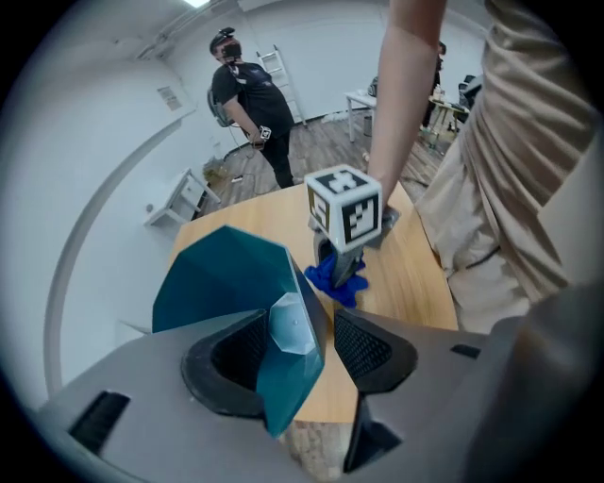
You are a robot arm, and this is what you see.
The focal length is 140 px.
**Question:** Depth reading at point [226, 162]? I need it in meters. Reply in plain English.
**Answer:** About 3.02 m.

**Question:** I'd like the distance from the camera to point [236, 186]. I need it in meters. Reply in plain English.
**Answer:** Roughly 2.27 m.

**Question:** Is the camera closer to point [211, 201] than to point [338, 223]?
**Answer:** nope

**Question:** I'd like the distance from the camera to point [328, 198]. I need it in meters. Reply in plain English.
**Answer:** Roughly 0.13 m.

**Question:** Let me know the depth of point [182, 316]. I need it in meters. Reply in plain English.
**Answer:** Estimated at 0.17 m.

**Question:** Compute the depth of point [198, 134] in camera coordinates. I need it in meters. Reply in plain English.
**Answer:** 2.32 m.

